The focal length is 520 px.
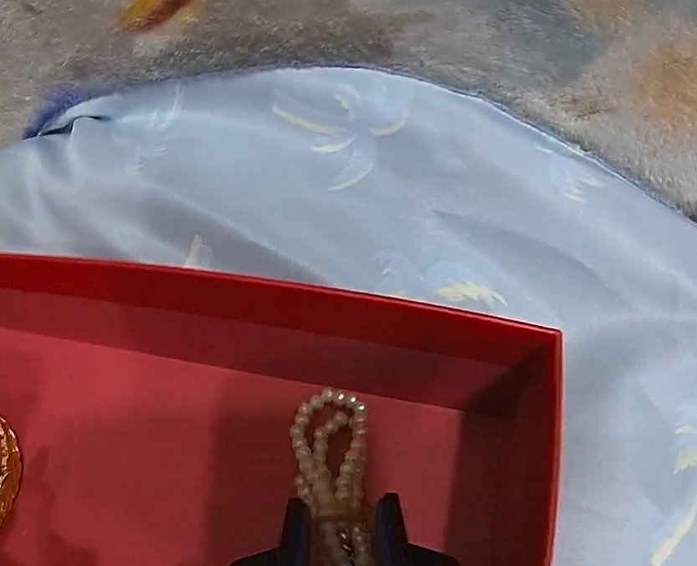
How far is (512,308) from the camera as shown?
0.154 metres

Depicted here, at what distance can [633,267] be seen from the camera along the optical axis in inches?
5.93

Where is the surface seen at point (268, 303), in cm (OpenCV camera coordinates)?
(-2.0, 0.5, 12.7)

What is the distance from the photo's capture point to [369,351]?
0.133m

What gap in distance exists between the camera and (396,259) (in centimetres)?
16.4

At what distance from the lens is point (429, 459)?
13.9cm

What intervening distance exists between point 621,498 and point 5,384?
0.694ft

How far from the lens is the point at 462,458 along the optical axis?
0.139m

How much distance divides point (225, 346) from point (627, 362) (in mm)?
121

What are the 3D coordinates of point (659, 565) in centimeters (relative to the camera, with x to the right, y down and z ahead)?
(9.2, 7.7, 11.3)

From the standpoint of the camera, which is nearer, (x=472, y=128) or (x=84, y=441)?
(x=84, y=441)

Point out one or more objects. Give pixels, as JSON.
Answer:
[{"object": "pearl bracelet", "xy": [334, 463]}]

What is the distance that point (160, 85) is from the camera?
0.646 feet

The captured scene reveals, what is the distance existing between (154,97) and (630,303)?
19.4cm

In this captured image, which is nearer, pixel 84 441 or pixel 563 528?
pixel 563 528

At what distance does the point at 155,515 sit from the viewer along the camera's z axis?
0.132 metres

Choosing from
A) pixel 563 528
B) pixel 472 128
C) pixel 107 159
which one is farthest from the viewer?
pixel 107 159

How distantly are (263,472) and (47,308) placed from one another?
92 millimetres
